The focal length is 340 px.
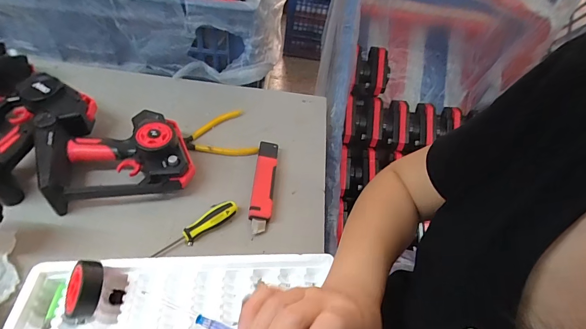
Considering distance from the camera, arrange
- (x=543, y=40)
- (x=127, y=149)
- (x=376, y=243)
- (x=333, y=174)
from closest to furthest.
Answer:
(x=376, y=243) < (x=127, y=149) < (x=333, y=174) < (x=543, y=40)

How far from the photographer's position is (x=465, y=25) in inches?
42.37

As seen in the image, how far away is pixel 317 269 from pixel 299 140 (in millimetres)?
289

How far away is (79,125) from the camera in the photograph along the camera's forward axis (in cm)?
52.5

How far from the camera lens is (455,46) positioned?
113.6cm

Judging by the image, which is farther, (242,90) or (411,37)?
(411,37)

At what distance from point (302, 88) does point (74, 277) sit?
67.53 inches

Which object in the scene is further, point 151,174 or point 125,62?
point 125,62

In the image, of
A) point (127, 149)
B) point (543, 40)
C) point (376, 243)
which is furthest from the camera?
point (543, 40)

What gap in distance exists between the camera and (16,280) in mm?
406

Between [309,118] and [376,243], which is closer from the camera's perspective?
[376,243]

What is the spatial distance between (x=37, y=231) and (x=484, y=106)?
113.0cm

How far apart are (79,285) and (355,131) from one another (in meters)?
0.777

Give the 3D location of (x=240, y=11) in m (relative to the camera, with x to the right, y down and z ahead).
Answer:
(-0.097, -0.283, 0.637)

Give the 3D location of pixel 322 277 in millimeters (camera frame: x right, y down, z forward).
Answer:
(37, 144, 438)

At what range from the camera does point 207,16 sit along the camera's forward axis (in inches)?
25.25

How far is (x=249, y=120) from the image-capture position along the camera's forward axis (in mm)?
653

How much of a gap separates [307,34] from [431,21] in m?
1.029

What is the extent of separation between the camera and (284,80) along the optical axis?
2.004 metres

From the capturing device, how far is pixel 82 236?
1.517 feet

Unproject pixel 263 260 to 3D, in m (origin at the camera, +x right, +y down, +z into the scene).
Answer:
(-0.036, 0.117, 0.420)

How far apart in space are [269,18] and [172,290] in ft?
2.064

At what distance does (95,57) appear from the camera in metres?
0.737
